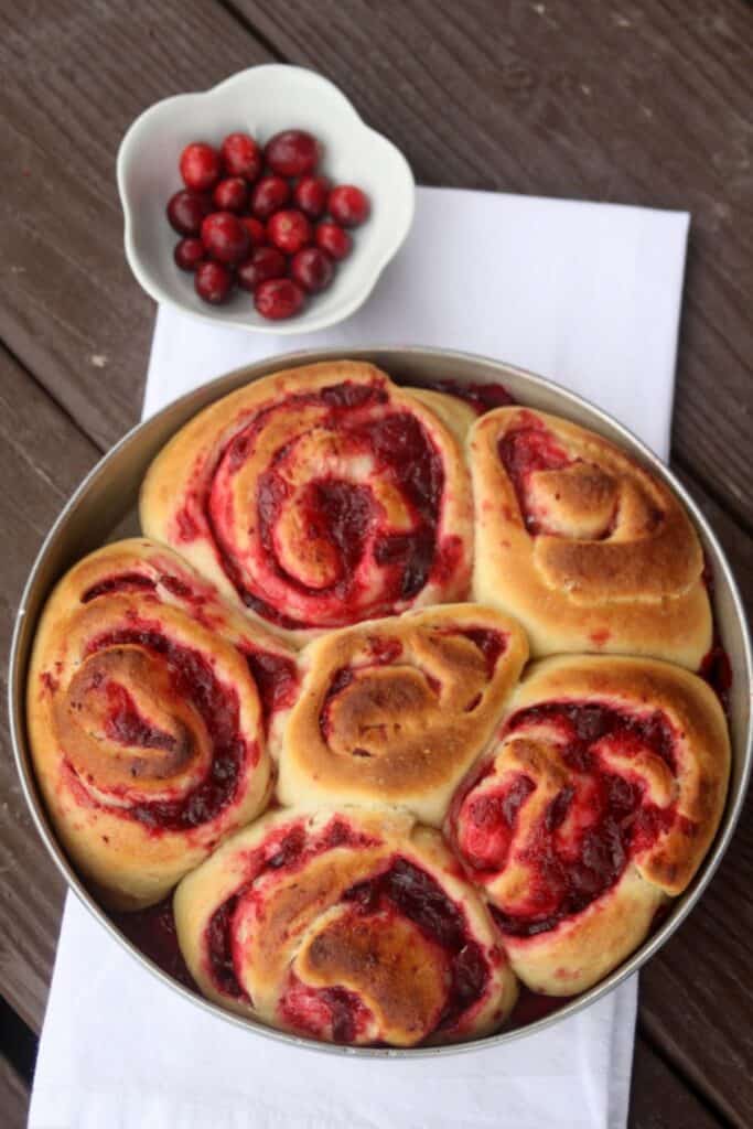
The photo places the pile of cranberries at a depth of 26.6 inches.
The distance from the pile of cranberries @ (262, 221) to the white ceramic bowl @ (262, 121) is 1.4 inches.
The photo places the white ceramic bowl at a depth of 26.7 inches.
